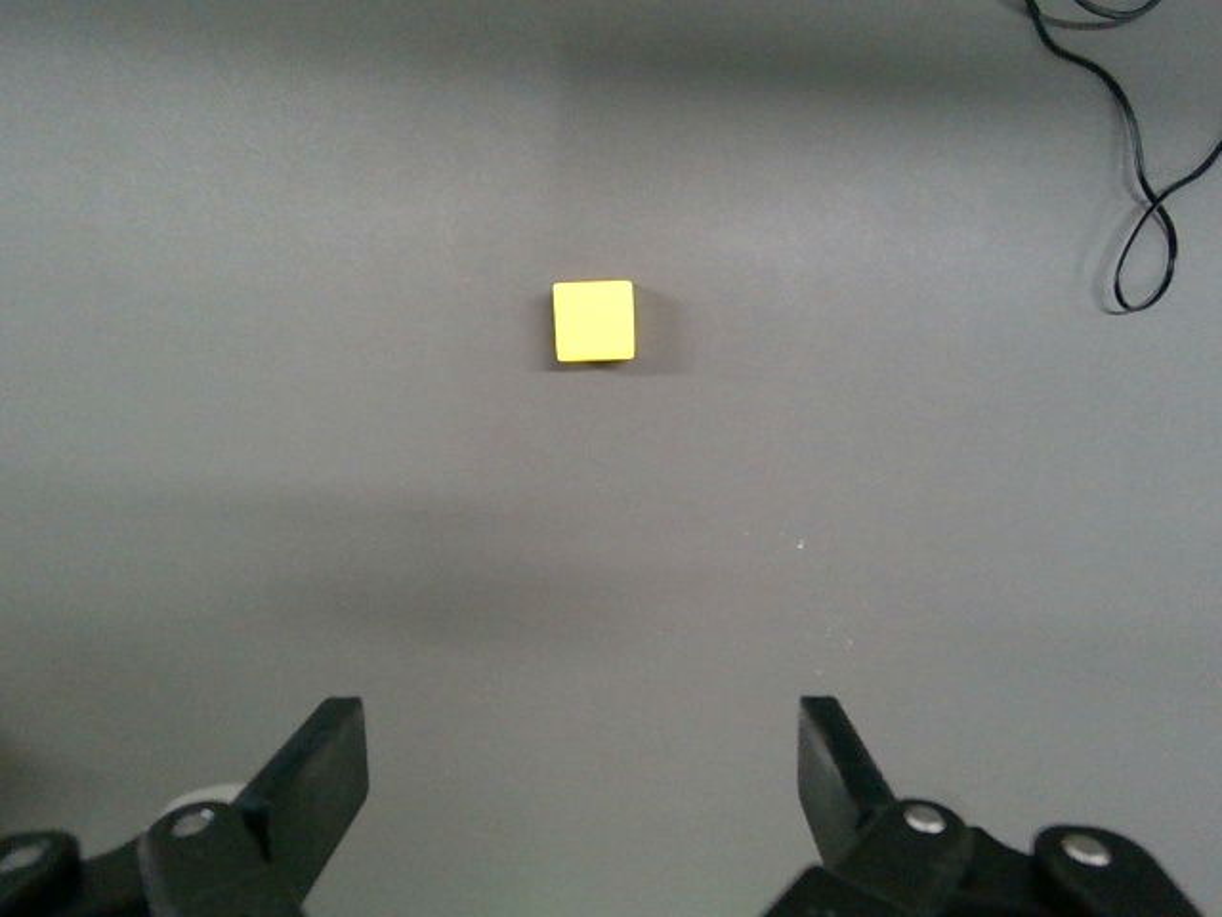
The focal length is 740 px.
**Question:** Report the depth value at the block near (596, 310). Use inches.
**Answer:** I'd estimate 18.6 in.

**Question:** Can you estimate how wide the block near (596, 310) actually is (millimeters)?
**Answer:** Probably around 50 mm.

